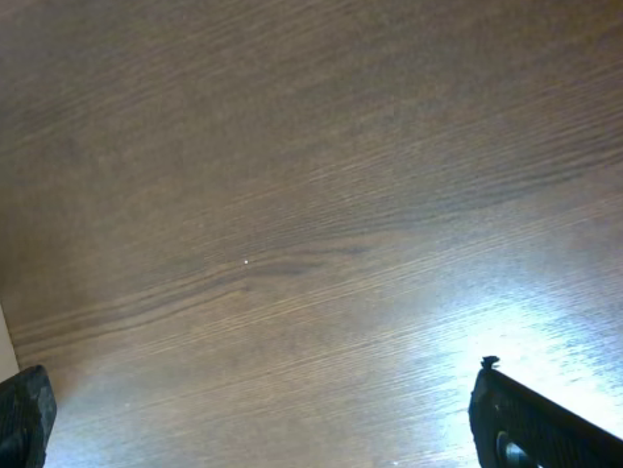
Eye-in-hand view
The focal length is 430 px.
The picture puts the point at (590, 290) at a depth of 35 cm.
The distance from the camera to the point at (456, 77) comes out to 33 cm.
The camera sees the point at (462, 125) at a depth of 33 cm.
